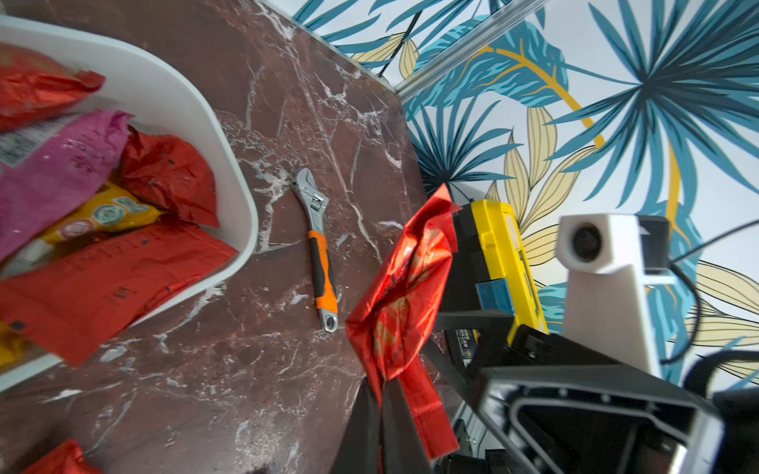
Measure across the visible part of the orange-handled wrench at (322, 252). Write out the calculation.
True size ≈ 20.1 cm
Opposite edges: (307, 168), (336, 328)
Size in pixels = √((336 - 307)² + (328 - 168)²) = 163 px
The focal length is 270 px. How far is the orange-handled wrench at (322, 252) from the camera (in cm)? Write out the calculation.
Depth = focal length · true size / size in pixels = 270 · 20.1 / 163 = 33.3 cm
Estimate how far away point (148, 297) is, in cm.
14.5
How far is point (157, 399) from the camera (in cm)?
19.7
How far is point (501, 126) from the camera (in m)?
0.64
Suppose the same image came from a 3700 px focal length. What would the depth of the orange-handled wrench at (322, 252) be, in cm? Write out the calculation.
Depth = focal length · true size / size in pixels = 3700 · 20.1 / 163 = 456.3 cm
